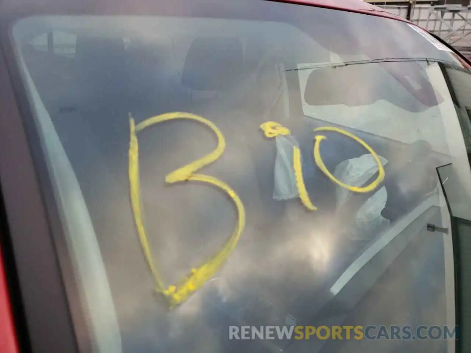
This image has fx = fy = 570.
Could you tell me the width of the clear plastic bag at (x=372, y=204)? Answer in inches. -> 6.6
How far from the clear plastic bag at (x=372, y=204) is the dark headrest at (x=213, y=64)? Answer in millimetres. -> 745
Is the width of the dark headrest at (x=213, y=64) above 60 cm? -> No.
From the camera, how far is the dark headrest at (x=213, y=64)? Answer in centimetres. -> 203.5
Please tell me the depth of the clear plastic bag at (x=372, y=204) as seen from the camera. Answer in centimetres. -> 187.8
